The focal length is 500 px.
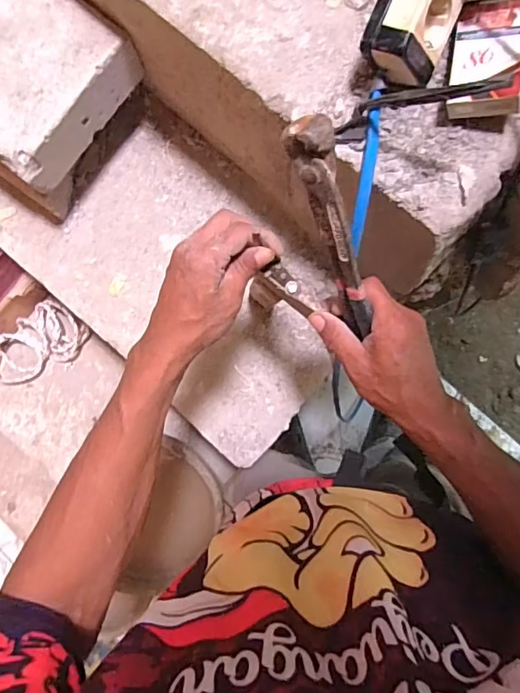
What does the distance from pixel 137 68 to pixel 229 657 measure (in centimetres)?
60.9

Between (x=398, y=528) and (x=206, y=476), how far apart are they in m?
0.402

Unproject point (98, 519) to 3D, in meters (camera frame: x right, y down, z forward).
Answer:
(-0.115, 0.123, 0.363)

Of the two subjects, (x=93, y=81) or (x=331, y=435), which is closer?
(x=93, y=81)

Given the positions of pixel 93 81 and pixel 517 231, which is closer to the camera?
pixel 517 231

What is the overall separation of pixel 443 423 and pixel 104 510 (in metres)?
0.256

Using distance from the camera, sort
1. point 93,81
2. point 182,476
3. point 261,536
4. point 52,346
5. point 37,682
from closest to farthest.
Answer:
point 37,682
point 261,536
point 93,81
point 182,476
point 52,346

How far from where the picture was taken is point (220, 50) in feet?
1.421

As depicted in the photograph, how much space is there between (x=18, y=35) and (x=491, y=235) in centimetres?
55.2

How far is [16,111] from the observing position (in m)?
0.543

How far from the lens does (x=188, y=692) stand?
0.227 metres

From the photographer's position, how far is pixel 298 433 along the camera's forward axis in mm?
1313

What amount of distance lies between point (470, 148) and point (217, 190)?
1.164 feet

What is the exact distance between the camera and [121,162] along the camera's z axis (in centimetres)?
68.8

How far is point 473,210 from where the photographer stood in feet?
1.315

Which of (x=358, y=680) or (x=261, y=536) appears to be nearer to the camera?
(x=358, y=680)

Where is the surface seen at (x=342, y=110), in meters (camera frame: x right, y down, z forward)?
(0.070, -0.199, 0.413)

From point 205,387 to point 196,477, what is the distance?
19.4cm

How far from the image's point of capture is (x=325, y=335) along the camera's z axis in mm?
408

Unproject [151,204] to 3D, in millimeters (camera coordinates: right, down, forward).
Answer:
(-146, -193, 674)

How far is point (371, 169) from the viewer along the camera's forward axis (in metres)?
0.408

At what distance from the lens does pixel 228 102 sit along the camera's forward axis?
1.654 feet

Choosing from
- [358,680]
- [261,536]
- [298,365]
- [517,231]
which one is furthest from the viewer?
[298,365]
